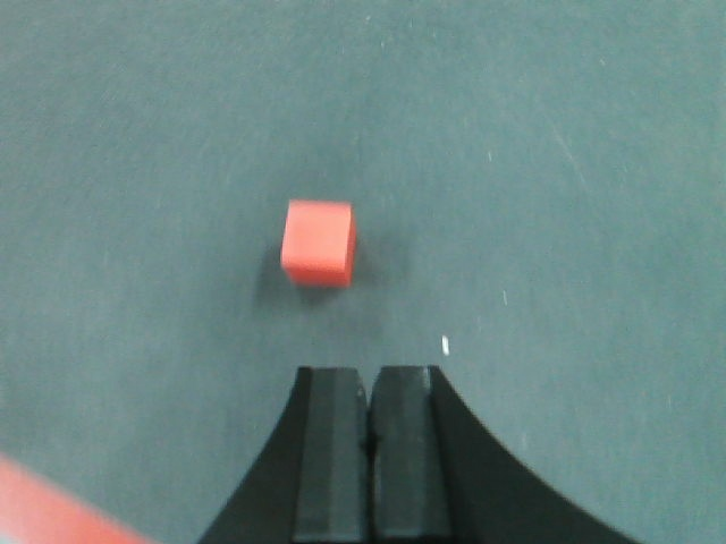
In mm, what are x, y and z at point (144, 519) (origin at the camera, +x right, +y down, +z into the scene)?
(-111, 136, 286)

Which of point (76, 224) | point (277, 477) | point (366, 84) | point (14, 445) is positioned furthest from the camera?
point (366, 84)

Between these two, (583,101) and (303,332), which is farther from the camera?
(583,101)

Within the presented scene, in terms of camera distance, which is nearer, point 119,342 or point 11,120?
point 119,342

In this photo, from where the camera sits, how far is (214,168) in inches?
14.27

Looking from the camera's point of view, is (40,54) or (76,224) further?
(40,54)

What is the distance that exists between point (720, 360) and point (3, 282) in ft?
1.35

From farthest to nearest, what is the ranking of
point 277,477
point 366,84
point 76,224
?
point 366,84
point 76,224
point 277,477

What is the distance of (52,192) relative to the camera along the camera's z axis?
36.1 cm

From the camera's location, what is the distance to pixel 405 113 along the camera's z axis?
1.220 feet

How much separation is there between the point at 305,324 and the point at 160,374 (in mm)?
85

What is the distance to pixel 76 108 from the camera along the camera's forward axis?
0.38 metres

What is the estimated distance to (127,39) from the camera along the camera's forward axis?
1.328 feet

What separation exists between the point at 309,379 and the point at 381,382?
1.4cm

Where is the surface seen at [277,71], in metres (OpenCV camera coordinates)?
(-0.059, -0.126, 0.389)

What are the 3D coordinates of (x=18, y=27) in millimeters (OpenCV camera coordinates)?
(-252, -166, 413)

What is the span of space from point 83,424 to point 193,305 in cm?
8.5

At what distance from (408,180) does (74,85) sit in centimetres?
24.3

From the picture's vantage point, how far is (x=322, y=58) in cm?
39.1

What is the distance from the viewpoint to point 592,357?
308 mm

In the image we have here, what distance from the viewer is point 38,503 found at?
291 millimetres

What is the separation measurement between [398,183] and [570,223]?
0.11 metres

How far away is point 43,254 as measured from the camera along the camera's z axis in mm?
345
